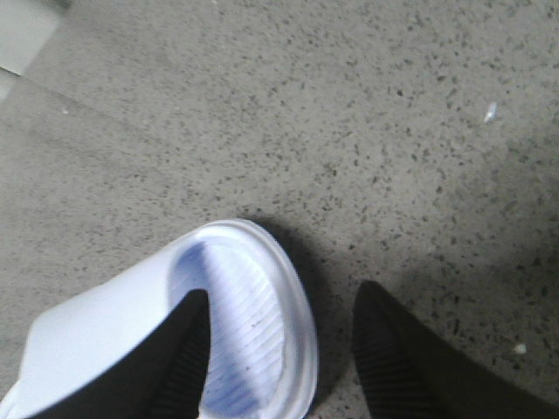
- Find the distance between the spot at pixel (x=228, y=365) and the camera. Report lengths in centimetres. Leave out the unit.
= 16.7
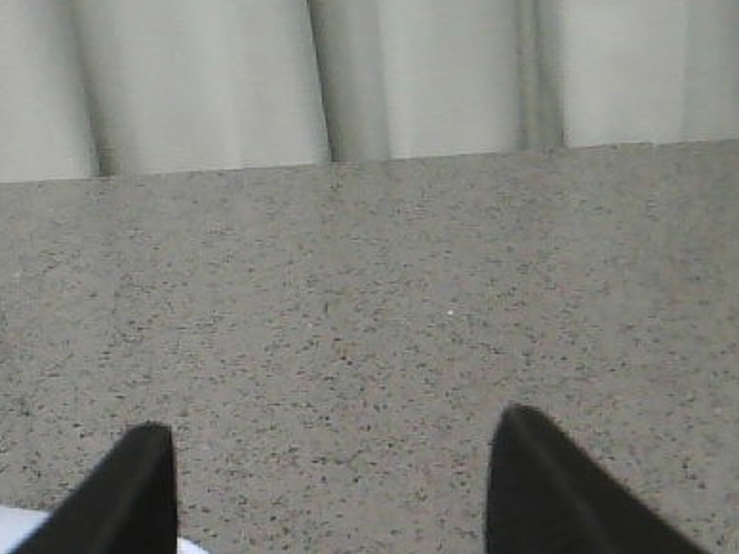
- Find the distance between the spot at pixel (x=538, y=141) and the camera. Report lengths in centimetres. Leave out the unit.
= 67.4
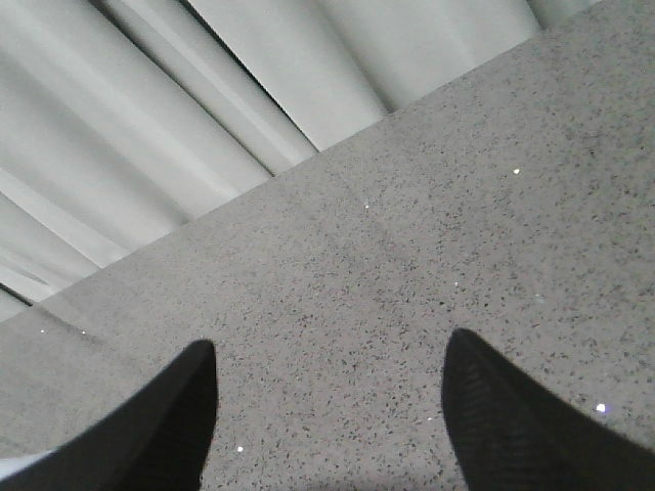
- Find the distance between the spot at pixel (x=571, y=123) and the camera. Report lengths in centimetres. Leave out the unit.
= 36.5
